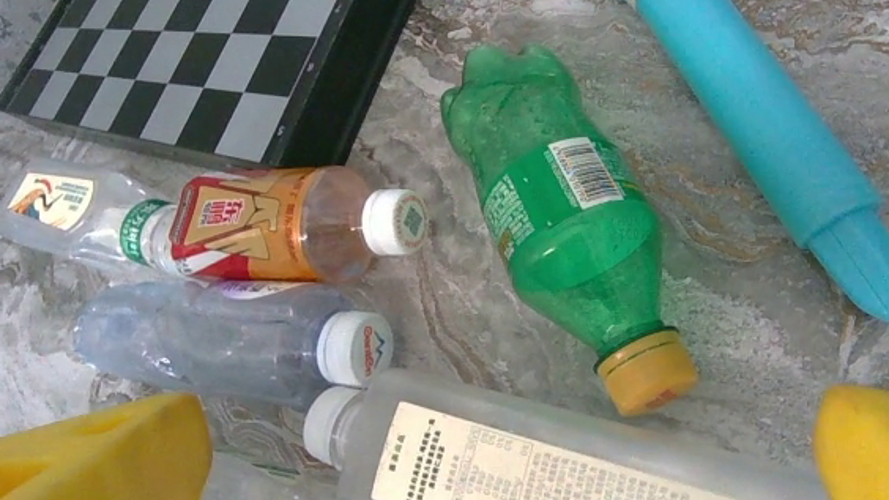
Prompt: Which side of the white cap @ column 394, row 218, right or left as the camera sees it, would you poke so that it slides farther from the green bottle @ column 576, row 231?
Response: right

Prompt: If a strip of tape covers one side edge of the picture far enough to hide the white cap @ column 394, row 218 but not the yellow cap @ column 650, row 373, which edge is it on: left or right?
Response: left

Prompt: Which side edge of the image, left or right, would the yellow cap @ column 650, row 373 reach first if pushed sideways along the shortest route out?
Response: right

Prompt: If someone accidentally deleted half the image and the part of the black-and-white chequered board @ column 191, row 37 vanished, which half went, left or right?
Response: left

